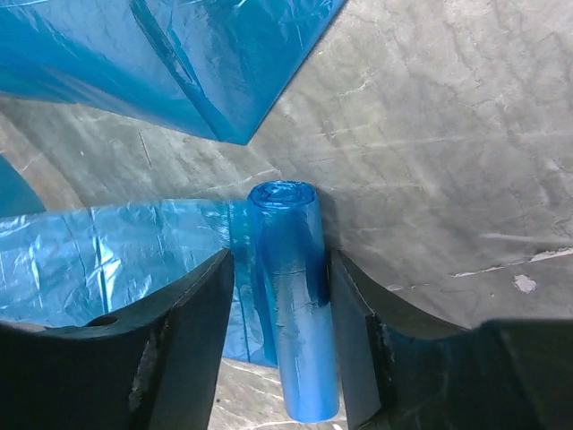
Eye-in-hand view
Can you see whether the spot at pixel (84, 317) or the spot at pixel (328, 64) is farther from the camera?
the spot at pixel (84, 317)
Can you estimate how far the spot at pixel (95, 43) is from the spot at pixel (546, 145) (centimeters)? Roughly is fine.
14 centimetres
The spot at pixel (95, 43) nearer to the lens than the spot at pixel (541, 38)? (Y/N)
N
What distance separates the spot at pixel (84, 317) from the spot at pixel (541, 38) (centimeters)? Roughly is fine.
22 centimetres
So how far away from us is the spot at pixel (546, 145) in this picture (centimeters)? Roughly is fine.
8 centimetres
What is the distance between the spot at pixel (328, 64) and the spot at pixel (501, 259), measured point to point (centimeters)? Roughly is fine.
7 centimetres
